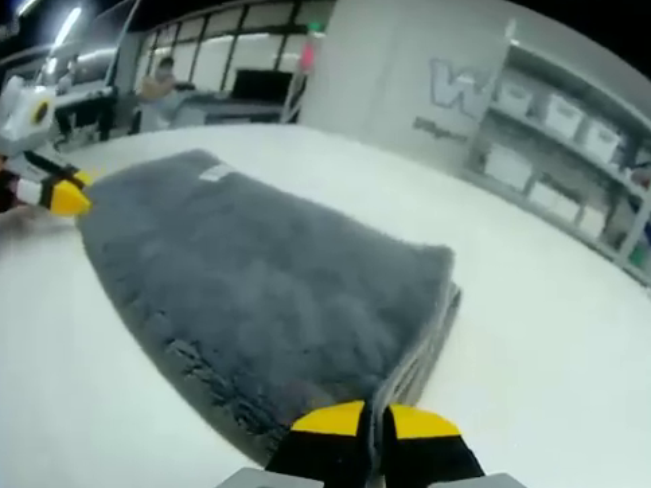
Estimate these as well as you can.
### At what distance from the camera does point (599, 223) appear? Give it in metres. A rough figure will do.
1.51 m

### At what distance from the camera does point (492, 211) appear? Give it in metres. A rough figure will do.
0.60 m

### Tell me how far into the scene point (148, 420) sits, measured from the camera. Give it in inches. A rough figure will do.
4 in

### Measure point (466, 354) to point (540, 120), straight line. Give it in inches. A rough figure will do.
83 in

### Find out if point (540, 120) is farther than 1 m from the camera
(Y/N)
Y

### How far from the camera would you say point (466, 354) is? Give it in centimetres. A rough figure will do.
17 cm

